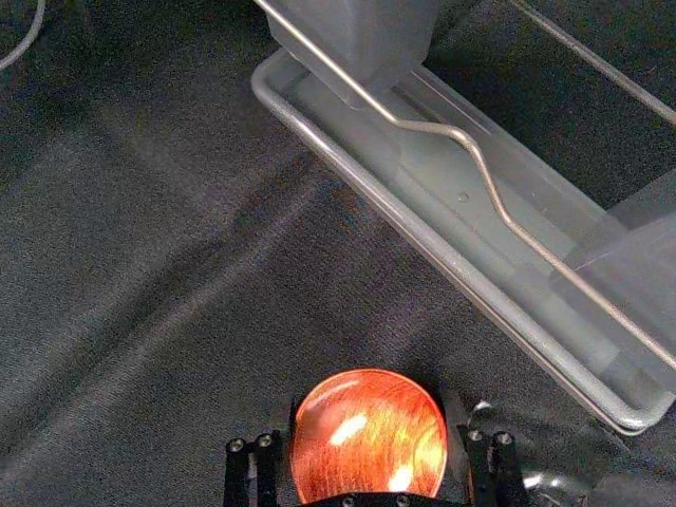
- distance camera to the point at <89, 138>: 22.1cm
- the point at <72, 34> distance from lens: 23.7cm
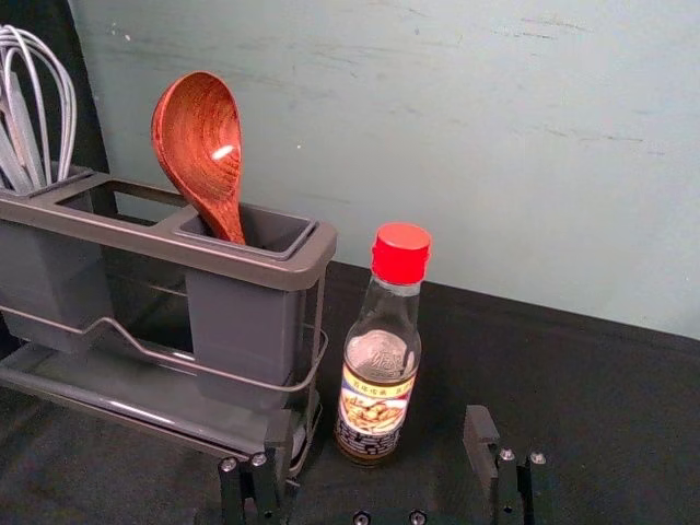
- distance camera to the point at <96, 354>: 33.9cm
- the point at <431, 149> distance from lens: 73.3cm
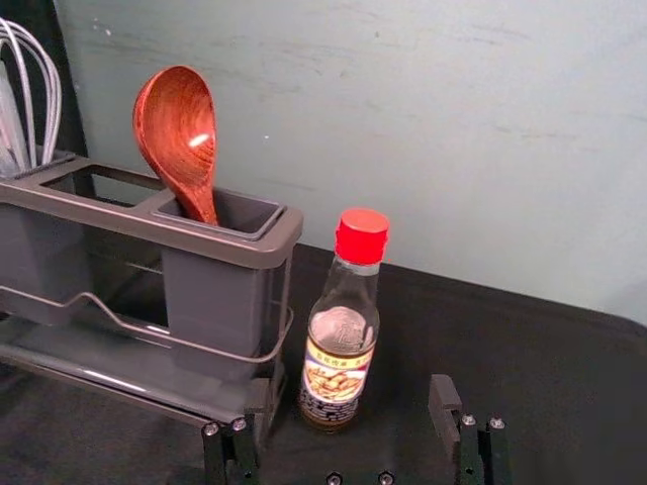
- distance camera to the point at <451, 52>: 64.8cm
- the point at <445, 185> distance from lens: 75.8cm
